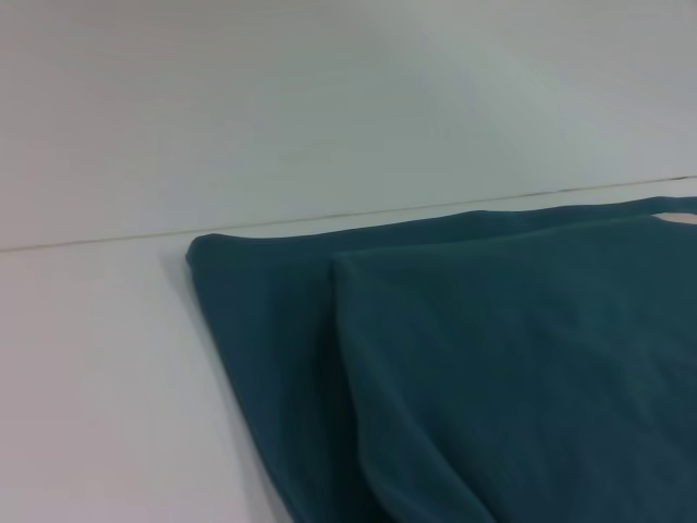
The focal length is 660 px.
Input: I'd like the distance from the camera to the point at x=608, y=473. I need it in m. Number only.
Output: 0.271
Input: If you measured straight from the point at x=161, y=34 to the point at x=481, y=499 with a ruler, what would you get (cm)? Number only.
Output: 44.5
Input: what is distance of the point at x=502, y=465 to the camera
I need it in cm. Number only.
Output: 26.2
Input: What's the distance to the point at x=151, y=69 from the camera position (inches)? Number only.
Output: 19.2
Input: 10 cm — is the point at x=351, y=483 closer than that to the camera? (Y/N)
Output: N
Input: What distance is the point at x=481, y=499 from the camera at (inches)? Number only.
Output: 9.9
